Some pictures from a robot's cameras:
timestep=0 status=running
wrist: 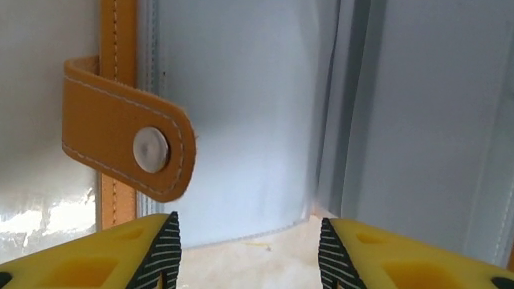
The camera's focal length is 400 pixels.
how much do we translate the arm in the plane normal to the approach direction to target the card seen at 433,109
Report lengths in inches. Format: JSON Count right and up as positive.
{"right_in": 2.0, "up_in": 0.8}

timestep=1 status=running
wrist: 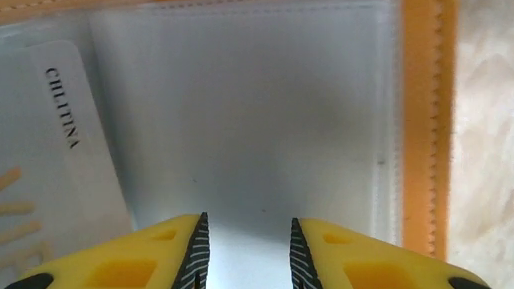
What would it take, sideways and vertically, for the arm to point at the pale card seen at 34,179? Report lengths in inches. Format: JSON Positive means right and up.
{"right_in": -1.8, "up_in": 0.7}

